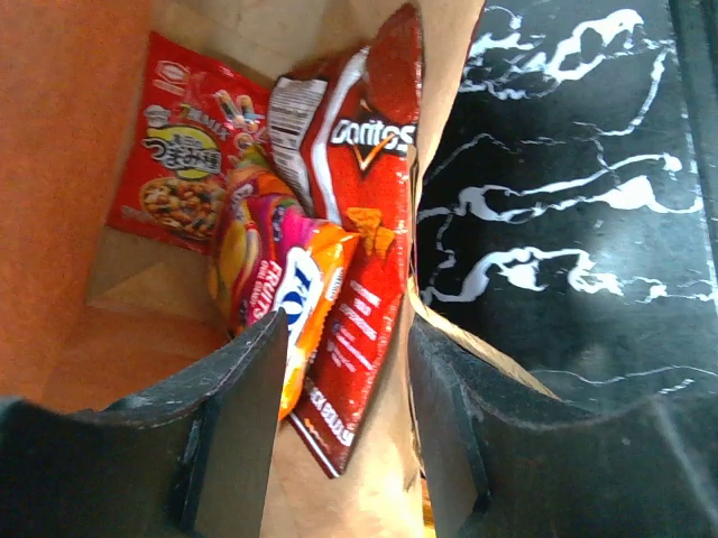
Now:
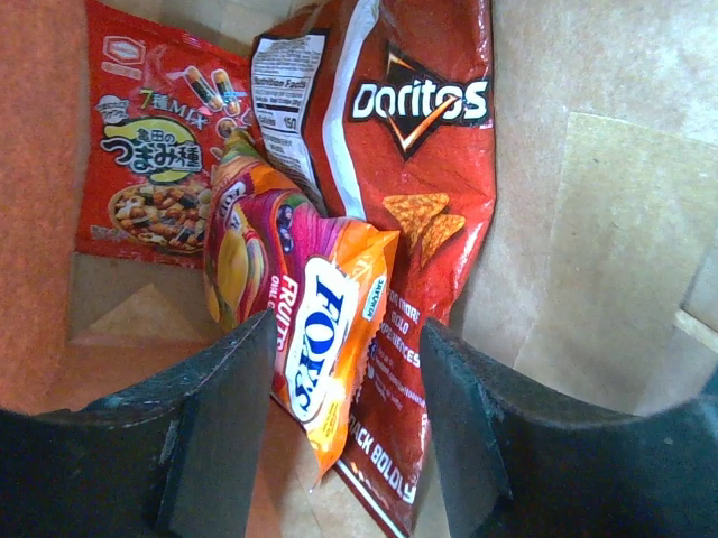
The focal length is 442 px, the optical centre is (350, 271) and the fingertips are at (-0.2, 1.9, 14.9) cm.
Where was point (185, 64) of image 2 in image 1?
[219, 88]
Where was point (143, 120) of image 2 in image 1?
[179, 127]
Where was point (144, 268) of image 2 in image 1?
[158, 248]
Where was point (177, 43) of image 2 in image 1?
[215, 71]
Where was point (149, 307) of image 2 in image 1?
[157, 283]
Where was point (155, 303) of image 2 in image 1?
[162, 279]
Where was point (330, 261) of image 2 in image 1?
[306, 251]
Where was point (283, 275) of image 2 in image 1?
[271, 260]
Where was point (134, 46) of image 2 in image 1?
[181, 70]
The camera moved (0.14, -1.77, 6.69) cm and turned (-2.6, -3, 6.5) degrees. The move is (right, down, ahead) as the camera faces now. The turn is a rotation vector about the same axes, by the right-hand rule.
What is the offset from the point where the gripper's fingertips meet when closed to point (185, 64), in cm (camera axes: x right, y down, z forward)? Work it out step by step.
In image 1: (219, 88)
Lens distortion: small
With the camera's turn undone = (219, 88) rotated by (2.6, 3, -6.5) degrees = (221, 82)
Parallax in x = 221 - 185 = 36 px
Pixels from centre = 221 - 350 = -129 px
Depth = (focal length * move right - pixels from centre * move ahead) / parallax = (442 * 0.14 - (-129) * 6.69) / 36 = (61.88 - (-863.01)) / 36 = 924.89 / 36 = 25.7 cm
Right of the camera ≈ -9.7 cm
Down from the camera ≈ -12.2 cm
Offset = (right, down, depth) - fingertips = (-9.7, -12.2, 25.7) - (-0.2, 1.9, 14.9) = (-9.5, -14.1, 10.8) cm
Would closing now pinch that exact spot? no
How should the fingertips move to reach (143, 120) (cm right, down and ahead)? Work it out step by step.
In image 1: (179, 127)
Lens distortion: small
With the camera's turn undone = (179, 127) rotated by (2.6, 3, -6.5) degrees = (187, 127)
Parallax in x = 187 - 143 = 44 px
Pixels from centre = 187 - 350 = -163 px
Depth = (focal length * move right - pixels from centre * move ahead) / parallax = (442 * 0.14 - (-163) * 6.69) / 44 = (61.88 - (-1090.47)) / 44 = 1152.35 / 44 = 26.2 cm
Right of the camera ≈ -12.4 cm
Down from the camera ≈ -9.1 cm
Offset = (right, down, depth) - fingertips = (-12.4, -9.1, 26.2) - (-0.2, 1.9, 14.9) = (-12.2, -11.0, 11.3) cm
Would closing now pinch that exact spot? no
